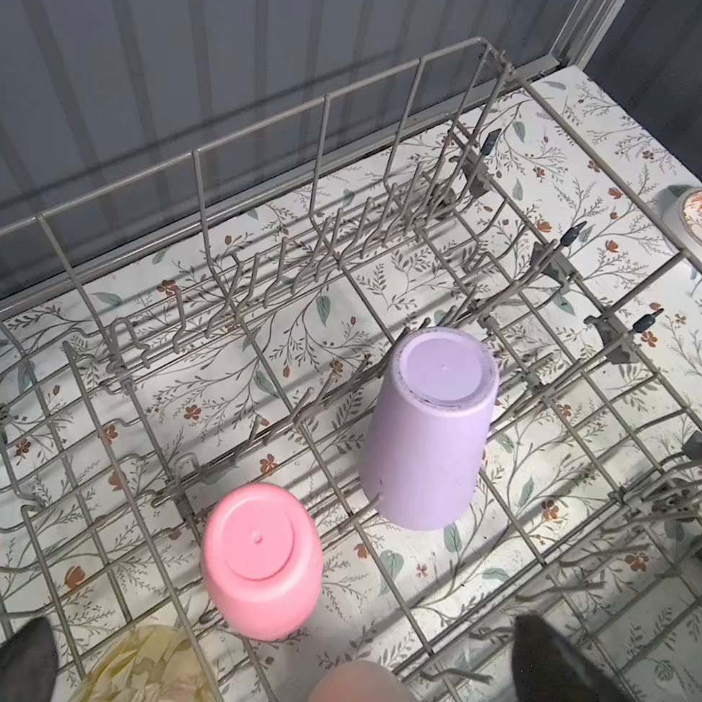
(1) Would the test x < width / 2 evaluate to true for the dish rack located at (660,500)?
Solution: No
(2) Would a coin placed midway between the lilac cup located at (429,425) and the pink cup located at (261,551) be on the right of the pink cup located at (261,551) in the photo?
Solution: Yes
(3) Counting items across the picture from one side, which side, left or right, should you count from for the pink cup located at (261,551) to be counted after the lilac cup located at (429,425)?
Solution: Right
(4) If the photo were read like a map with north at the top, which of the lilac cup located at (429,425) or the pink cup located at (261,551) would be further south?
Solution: The pink cup
